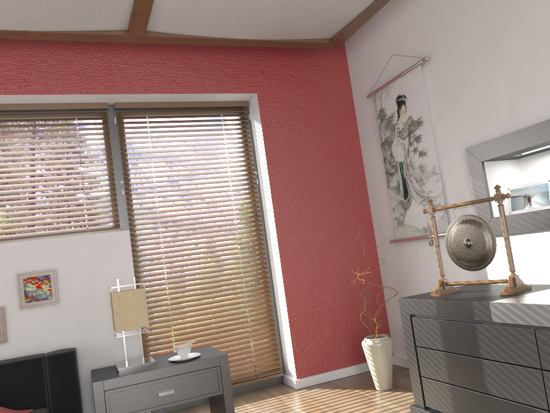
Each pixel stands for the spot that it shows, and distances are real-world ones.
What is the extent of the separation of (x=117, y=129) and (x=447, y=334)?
2.47 metres

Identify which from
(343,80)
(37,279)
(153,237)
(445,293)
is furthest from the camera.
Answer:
(343,80)

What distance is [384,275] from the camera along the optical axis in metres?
3.76

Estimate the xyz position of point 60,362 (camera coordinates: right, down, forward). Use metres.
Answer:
(-1.15, 0.83, 2.68)

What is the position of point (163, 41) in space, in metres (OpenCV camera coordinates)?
(-0.71, -1.05, 3.20)

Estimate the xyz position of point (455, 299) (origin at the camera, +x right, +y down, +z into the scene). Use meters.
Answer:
(0.84, 0.43, 2.31)

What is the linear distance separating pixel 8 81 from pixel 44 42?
13.3 inches

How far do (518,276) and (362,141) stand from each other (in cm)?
185

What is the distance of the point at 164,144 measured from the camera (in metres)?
3.59

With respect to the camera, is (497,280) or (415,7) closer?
(497,280)

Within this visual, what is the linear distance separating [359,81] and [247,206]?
1.29 metres

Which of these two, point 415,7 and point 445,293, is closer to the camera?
point 445,293

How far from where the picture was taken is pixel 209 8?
2.83m

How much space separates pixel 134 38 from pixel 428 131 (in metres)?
1.91

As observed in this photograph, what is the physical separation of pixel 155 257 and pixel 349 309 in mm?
1434

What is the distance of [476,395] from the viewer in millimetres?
2177

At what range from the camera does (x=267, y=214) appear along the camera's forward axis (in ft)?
12.1

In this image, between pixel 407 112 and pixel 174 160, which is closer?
pixel 407 112

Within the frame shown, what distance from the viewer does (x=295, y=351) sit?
347cm

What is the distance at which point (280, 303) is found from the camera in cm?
359

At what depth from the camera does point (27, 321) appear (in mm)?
2823

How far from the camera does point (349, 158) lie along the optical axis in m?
3.84

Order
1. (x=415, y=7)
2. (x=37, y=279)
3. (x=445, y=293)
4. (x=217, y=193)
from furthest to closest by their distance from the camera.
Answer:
1. (x=217, y=193)
2. (x=415, y=7)
3. (x=37, y=279)
4. (x=445, y=293)
